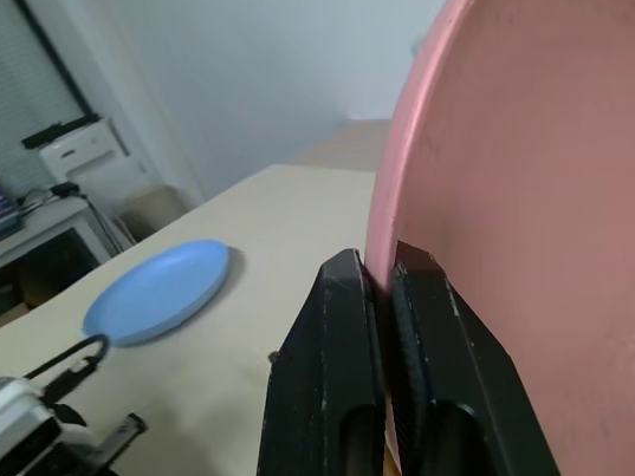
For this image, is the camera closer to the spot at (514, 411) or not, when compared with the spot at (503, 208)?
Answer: Yes
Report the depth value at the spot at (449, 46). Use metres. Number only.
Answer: 0.076
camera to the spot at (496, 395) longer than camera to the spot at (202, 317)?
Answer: No
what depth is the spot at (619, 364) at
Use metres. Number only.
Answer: 0.164
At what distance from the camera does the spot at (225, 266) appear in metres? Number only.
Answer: 0.597
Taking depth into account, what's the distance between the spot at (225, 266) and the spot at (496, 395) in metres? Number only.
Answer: 0.553
